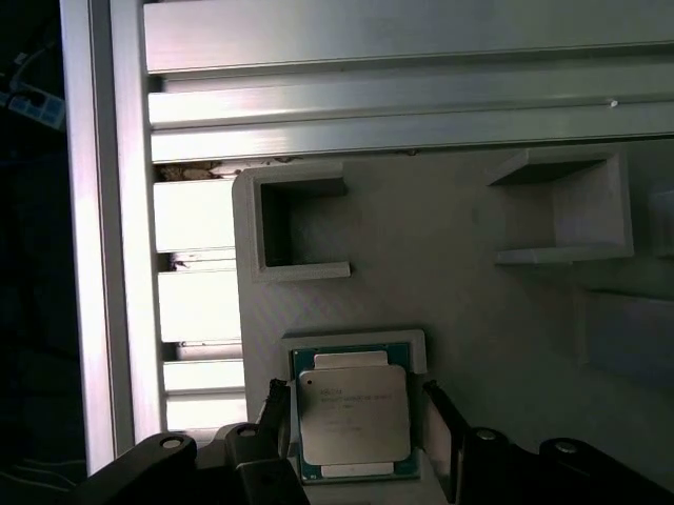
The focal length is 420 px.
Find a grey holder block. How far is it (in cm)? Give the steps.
Position in the image: (567, 200)
Opposite edges: (503, 209), (629, 199)
Apparent size = √((629 - 503)² + (209 - 199)²) = 126 px
Physical size ≈ 4.7 cm
Depth = focal length · physical size / apparent size = 420 · 4.7 / 126 = 15.7 cm
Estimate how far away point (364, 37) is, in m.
0.182
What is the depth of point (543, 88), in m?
0.181
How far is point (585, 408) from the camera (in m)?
0.175
